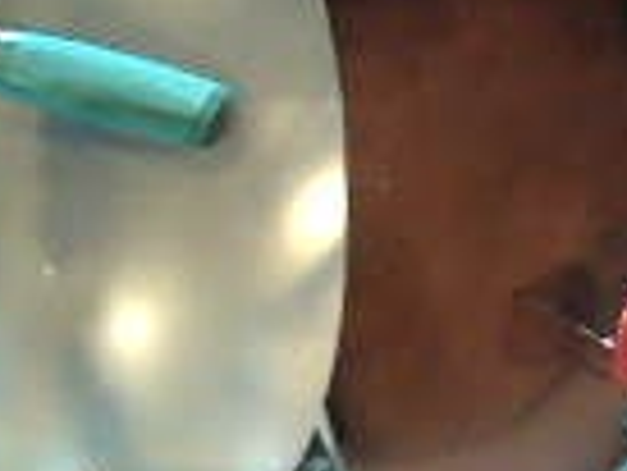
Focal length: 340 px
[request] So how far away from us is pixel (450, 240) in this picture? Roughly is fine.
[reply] Its depth is about 101 cm.
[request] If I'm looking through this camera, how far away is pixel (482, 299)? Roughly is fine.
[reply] 107 cm.
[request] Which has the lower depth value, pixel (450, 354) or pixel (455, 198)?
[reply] It looks like pixel (455, 198) is nearer.
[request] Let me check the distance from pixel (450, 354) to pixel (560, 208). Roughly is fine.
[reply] About 67 cm apart.
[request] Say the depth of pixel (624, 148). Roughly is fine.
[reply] 91 cm.
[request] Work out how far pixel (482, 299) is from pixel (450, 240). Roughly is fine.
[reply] It comes to 27 cm.
